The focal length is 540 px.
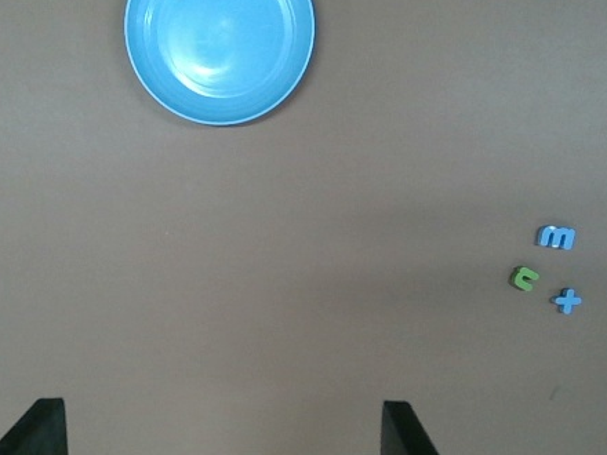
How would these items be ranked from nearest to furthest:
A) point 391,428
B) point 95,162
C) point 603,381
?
point 391,428 < point 95,162 < point 603,381

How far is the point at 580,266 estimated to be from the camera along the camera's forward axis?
0.65 meters

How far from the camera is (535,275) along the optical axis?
644 mm

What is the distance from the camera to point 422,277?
2.086ft

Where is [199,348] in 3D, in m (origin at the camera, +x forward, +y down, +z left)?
(0.625, 0.143, 0.124)

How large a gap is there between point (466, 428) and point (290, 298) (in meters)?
0.27

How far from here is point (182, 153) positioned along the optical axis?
0.59m

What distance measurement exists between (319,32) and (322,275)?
27.1 cm

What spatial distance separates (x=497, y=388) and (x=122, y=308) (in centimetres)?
45.9

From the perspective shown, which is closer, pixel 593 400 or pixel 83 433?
pixel 83 433

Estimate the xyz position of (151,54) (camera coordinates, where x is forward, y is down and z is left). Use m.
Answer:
(0.566, -0.187, 0.165)

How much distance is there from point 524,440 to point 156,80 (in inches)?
24.00

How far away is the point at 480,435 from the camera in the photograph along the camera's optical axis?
0.67 m

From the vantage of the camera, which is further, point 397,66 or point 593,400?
point 593,400

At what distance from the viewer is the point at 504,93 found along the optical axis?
0.61 m

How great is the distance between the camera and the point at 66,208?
1.936 ft

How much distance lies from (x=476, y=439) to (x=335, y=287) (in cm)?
26.0

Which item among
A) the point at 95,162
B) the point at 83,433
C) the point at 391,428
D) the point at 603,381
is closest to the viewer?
the point at 391,428

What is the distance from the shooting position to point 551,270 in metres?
0.65

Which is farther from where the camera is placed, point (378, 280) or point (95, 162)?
point (378, 280)

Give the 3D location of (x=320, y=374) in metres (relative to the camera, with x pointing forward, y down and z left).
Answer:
(0.642, 0.175, -0.020)

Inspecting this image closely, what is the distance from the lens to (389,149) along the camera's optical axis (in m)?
0.61

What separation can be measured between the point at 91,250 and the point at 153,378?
170 millimetres
